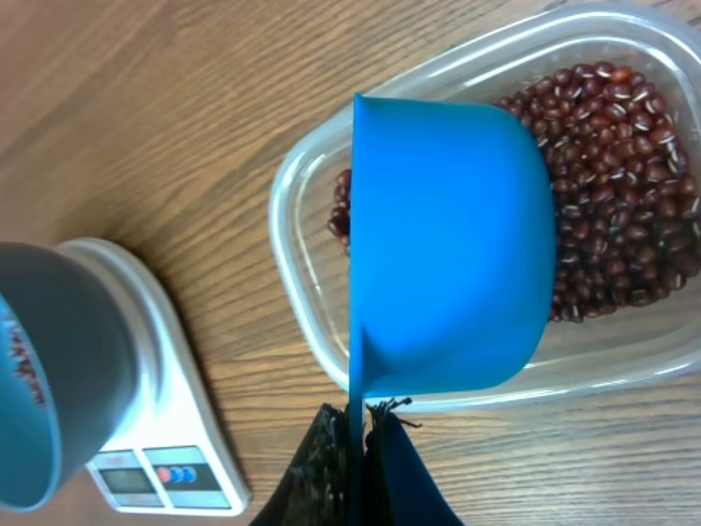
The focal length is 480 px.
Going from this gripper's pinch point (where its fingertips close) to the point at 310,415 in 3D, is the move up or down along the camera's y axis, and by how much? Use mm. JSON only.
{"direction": "down", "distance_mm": 63}

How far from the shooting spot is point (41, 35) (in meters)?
0.342

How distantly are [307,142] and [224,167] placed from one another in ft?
0.428

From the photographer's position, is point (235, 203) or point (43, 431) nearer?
point (235, 203)

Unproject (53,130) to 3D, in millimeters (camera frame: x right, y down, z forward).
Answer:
(-221, -99, 359)

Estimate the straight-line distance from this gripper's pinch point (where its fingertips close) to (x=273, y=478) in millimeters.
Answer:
269

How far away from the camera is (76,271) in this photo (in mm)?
292

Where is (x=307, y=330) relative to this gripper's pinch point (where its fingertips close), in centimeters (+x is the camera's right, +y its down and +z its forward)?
(-2.1, -0.7, 10.1)

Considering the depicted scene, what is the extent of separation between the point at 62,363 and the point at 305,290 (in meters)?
0.147

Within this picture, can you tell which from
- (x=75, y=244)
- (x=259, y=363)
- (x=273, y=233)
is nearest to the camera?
(x=273, y=233)

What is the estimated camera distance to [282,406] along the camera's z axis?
1.024 ft

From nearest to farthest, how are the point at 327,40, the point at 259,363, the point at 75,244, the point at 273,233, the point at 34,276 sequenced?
the point at 273,233, the point at 327,40, the point at 34,276, the point at 259,363, the point at 75,244

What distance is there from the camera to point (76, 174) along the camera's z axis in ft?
1.172

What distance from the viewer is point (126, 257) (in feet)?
1.065

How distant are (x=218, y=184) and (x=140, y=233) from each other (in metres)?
0.083

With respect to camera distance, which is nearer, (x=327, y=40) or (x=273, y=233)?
(x=273, y=233)

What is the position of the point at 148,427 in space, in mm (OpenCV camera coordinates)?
(-144, 117, 343)

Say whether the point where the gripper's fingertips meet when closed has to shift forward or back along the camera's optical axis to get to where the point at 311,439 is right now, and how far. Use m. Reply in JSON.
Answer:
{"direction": "back", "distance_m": 0.017}

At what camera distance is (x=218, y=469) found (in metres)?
0.329

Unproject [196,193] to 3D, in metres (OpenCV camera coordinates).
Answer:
(-0.098, -0.044, 0.306)

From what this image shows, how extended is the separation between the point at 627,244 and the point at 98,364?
0.889 ft

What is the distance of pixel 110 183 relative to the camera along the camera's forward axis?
342 millimetres

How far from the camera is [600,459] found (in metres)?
0.223

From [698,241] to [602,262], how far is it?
0.031 m

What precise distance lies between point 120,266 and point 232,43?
161mm

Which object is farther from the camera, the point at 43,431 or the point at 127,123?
the point at 43,431

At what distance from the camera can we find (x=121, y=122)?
12.73 inches
